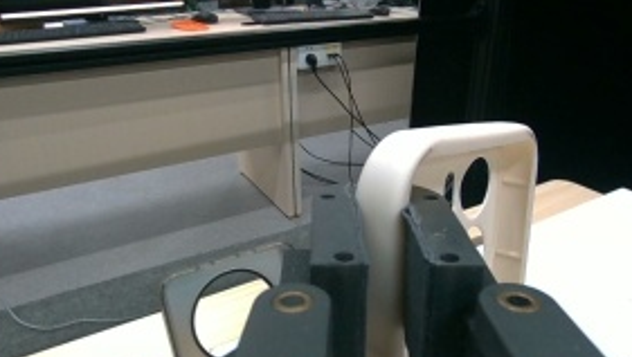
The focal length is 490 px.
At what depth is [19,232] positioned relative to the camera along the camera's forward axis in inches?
76.54

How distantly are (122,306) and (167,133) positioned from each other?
0.566 metres

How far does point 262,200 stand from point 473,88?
102.3 centimetres

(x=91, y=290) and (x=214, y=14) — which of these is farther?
(x=214, y=14)

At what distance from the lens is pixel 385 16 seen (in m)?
1.819

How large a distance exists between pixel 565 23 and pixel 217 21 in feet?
3.519

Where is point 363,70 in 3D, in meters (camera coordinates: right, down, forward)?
(0.178, -0.401, 1.825)

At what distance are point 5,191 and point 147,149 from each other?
423 mm

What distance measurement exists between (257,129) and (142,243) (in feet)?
2.021

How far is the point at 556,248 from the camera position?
53.7cm

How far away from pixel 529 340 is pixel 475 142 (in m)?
0.069

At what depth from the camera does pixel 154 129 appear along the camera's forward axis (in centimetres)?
160.2

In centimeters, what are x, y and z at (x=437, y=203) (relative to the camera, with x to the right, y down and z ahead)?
(2.5, 0.5, 9.8)

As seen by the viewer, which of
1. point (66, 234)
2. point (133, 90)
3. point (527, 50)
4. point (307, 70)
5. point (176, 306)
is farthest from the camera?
point (66, 234)

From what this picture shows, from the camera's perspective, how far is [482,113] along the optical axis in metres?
1.509

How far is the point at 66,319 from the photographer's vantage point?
4.830ft

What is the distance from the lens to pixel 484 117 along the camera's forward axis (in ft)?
4.940

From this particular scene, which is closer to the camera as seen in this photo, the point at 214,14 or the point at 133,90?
the point at 133,90

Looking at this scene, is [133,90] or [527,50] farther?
[133,90]

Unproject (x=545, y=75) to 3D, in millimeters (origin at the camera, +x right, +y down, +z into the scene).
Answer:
(648, -292, 1357)

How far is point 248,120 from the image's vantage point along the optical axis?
173.0 centimetres

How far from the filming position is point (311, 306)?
70 millimetres

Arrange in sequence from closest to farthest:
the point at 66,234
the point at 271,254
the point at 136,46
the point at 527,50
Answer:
the point at 271,254, the point at 136,46, the point at 527,50, the point at 66,234
